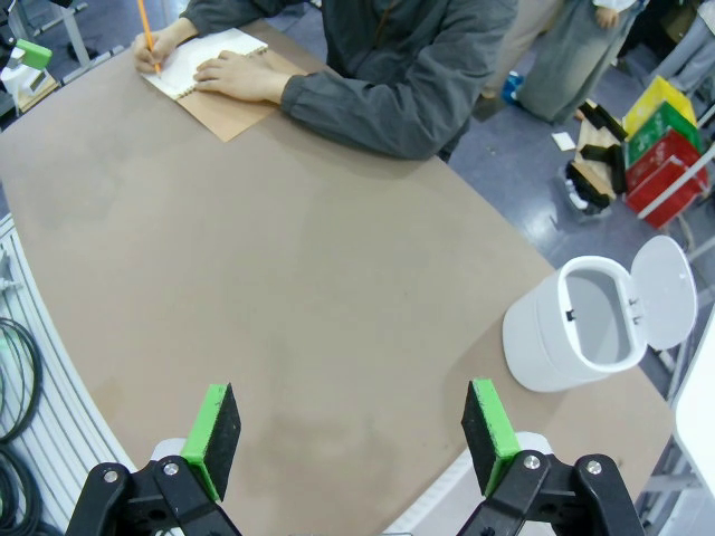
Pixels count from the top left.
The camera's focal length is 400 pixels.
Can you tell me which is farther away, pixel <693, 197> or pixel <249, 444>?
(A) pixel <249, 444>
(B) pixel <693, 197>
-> B
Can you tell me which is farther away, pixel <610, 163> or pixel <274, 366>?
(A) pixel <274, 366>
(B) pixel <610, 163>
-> B
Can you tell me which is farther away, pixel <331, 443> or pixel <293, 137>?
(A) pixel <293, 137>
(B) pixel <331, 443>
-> A
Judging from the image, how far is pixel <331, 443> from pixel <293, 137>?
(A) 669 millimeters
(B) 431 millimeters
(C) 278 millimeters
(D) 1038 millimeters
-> B
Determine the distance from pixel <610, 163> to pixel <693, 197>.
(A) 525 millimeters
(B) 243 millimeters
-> A
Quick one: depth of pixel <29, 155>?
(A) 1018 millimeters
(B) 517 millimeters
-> B
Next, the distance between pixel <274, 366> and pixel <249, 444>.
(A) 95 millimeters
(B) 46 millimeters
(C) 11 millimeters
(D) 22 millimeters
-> A
